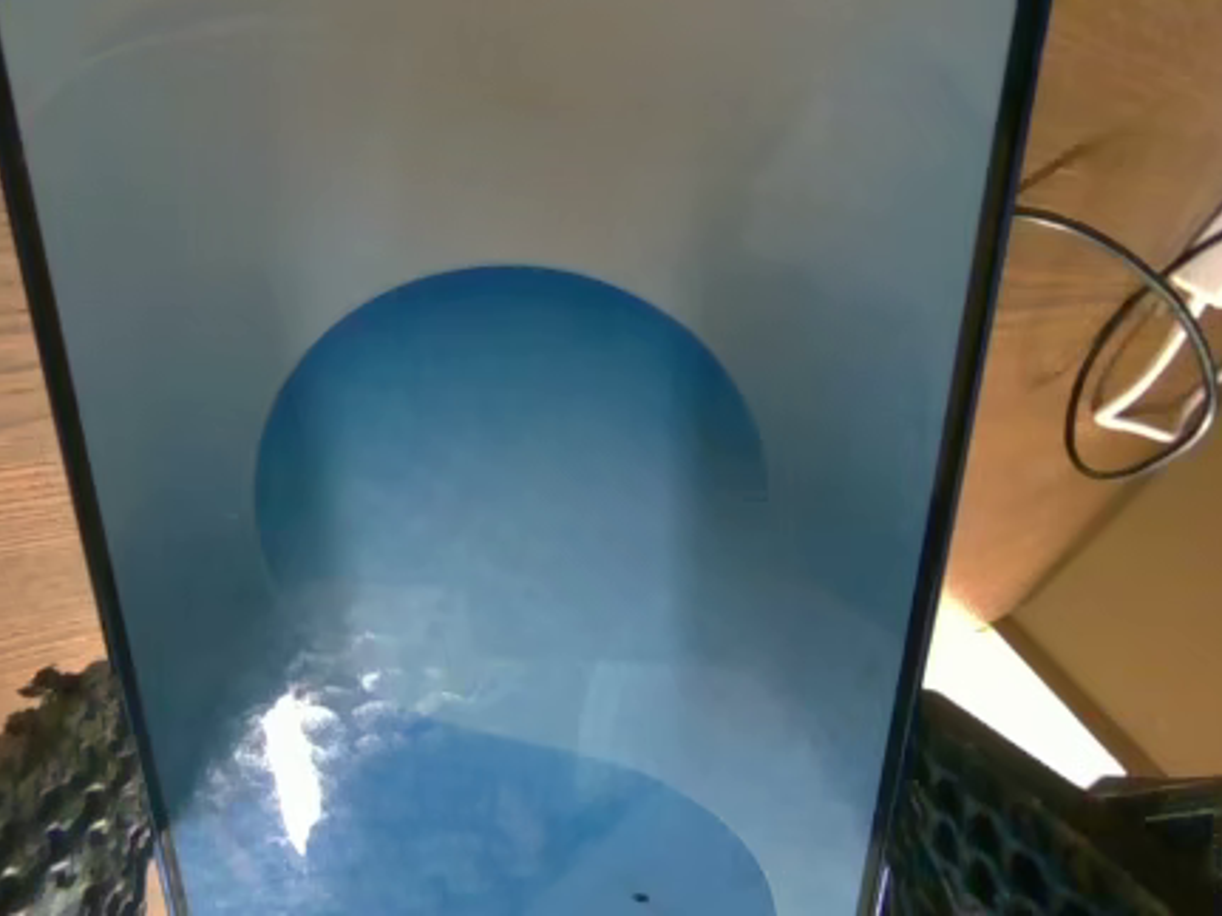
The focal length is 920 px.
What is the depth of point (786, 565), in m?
0.087
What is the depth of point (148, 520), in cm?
8.4
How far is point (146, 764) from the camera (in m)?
0.092
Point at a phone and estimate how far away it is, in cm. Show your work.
Position in the image: (511, 177)
Edge pixels: (55, 405), (971, 405)
Apparent span = 971 − 55 = 916 px
True span ≈ 8.1 cm
Depth = focal length × true span ÷ apparent span = 920 × 8.1 ÷ 916 = 8.1 cm
